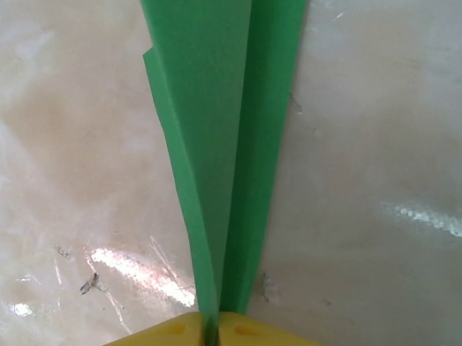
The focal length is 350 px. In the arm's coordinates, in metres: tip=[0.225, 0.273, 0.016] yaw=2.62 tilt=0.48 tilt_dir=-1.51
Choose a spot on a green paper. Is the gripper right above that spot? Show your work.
Green paper: at (196, 18)
Spot straight below the gripper: (219, 316)
Gap right in the picture ≈ -0.005 m
Gap up in the picture ≈ 0.083 m
Picture right, in the arm's axes = (cos(yaw), sin(yaw)) = (cos(2.62), sin(2.62)) = (-0.867, 0.498)
Picture up, in the arm's axes = (-sin(yaw), cos(yaw)) = (-0.498, -0.867)
Move = gap right · picture right + gap up · picture up = -0.005 · (-0.867, 0.498) + 0.083 · (-0.498, -0.867) = (-0.037, -0.074) m
New position = tip + move = (0.225, 0.273) + (-0.037, -0.074) = (0.188, 0.199) m
Distance to move = √((-0.037)² + (-0.074)²) = 0.083 m
Lined up (within 0.02 m)? 0.083 ≥ 0.02, so no
